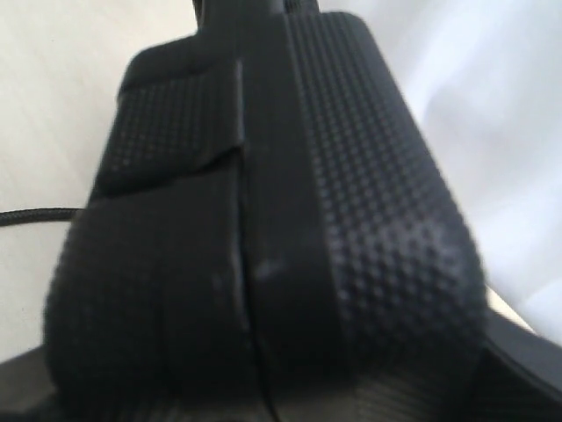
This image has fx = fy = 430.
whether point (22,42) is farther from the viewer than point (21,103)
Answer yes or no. yes
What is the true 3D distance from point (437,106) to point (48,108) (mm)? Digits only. 346
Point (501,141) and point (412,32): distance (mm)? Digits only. 136
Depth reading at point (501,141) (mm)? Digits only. 405
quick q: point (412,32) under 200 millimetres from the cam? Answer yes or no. no
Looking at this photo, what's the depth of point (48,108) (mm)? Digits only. 313
